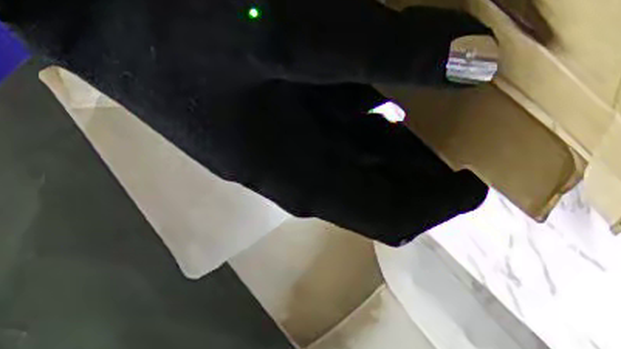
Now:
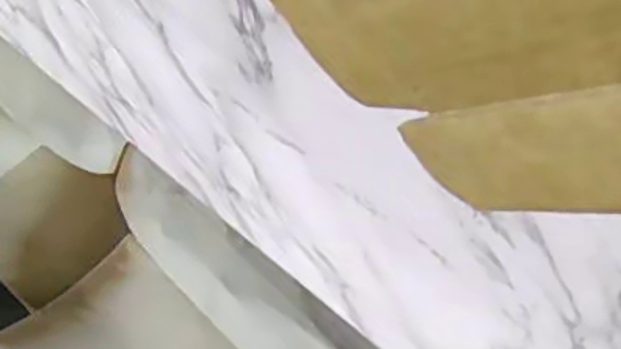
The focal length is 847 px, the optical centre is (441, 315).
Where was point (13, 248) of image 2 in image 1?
[285, 292]
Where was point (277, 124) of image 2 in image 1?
[583, 244]
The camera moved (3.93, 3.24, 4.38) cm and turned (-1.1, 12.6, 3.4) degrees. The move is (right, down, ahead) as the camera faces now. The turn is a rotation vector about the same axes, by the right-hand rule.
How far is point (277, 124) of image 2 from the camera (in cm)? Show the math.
Match in image 1: (583, 244)
Lens distortion: small
Corrected for the turn = (583, 244) rotated by (1.1, -12.6, -3.4) degrees = (391, 226)
Shift in x = 391 − 277 = 114 px
Pixels from centre = 391 − 441 = -50 px
Depth = (focal length × move right − pixels from centre × move ahead) ÷ shift = (847 × 3.93 − (-50) × 4.38) ÷ 114 = (3328.71 − (-219)) ÷ 114 = 3547.71 ÷ 114 = 31.1 cm
